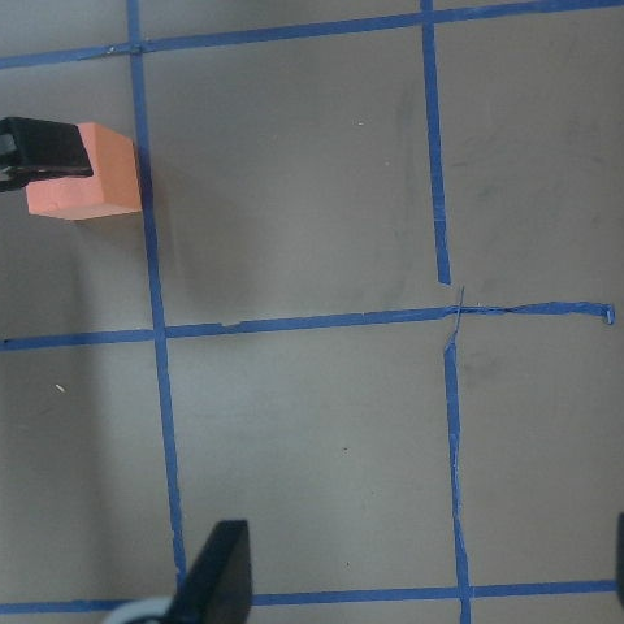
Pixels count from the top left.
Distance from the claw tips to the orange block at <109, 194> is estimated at four hundred two millimetres.
